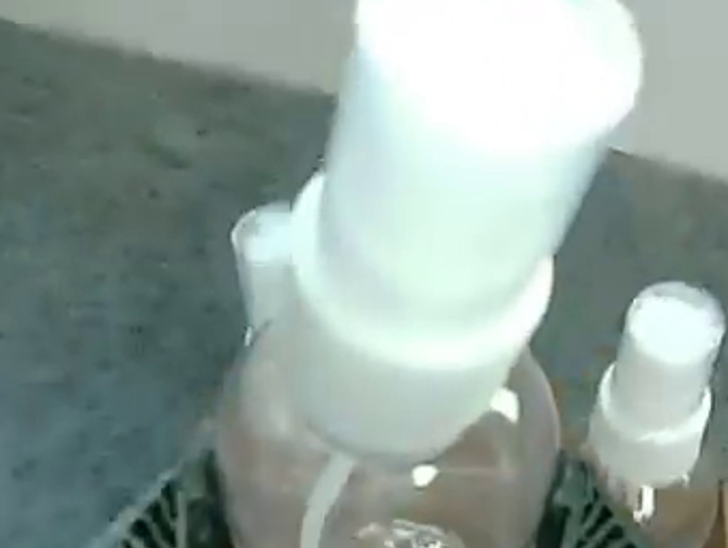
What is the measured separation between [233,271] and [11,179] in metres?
0.11

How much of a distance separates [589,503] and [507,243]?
53mm

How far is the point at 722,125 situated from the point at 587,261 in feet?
0.26

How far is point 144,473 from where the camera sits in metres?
0.32

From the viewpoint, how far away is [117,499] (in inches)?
12.31

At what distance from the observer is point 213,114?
1.411 feet

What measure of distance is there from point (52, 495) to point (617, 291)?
0.21 meters

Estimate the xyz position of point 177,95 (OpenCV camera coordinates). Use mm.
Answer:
(-83, -79, 439)

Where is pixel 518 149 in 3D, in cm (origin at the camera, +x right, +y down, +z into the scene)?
(1.0, -0.8, 6.0)

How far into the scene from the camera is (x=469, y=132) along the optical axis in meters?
0.06

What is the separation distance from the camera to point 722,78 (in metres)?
0.36

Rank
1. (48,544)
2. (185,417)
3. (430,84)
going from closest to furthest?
(430,84)
(48,544)
(185,417)

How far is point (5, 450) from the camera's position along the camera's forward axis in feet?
1.07

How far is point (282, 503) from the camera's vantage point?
0.11m

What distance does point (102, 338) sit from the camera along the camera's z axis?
0.35 m

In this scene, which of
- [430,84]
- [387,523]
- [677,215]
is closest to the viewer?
[430,84]

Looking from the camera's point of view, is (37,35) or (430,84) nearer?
(430,84)

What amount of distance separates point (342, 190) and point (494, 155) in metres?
0.01

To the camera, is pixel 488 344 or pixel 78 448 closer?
pixel 488 344

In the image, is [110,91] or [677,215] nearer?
[677,215]

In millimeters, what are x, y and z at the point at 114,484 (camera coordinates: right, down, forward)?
(-80, 68, 316)

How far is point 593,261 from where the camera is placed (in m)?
0.37

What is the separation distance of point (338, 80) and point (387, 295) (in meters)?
0.37
